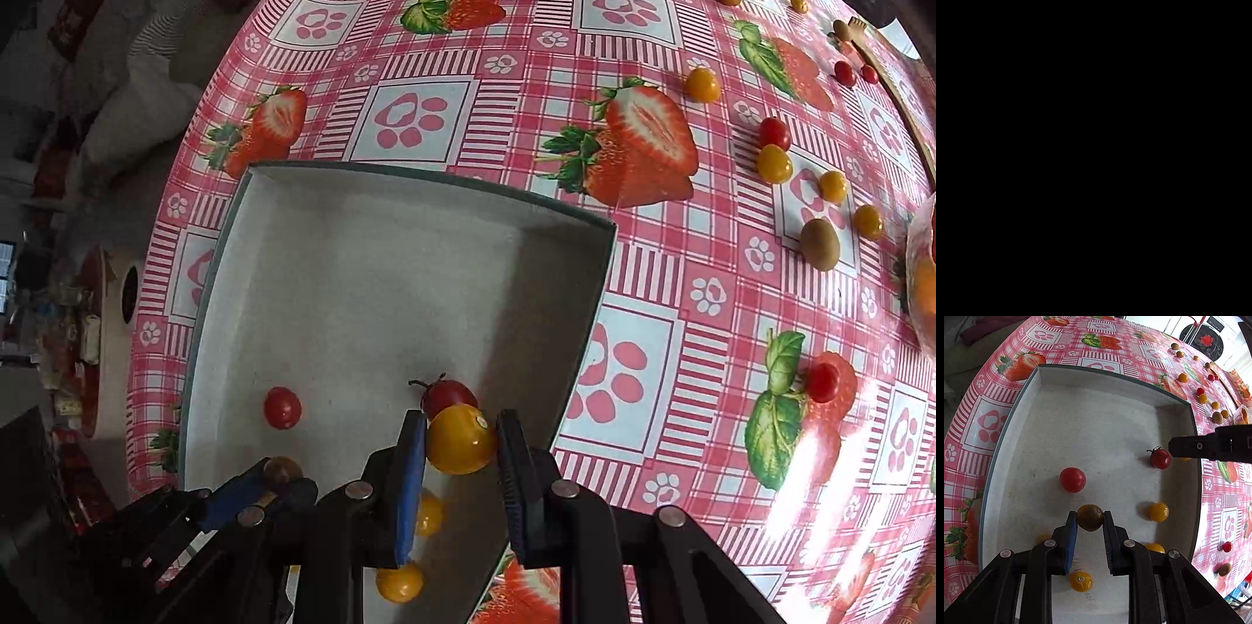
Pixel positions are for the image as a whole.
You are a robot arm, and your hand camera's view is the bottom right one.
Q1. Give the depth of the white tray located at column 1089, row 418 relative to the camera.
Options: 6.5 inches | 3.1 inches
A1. 6.5 inches

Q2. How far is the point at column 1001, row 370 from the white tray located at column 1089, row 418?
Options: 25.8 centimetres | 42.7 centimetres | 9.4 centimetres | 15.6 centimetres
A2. 15.6 centimetres

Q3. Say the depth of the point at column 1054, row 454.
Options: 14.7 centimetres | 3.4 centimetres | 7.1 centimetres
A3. 14.7 centimetres

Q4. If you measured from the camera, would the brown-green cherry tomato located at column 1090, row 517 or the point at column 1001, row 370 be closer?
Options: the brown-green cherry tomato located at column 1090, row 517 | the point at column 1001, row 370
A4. the brown-green cherry tomato located at column 1090, row 517

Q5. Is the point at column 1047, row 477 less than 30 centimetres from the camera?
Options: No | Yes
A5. Yes

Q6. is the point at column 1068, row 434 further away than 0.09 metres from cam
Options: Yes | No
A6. Yes

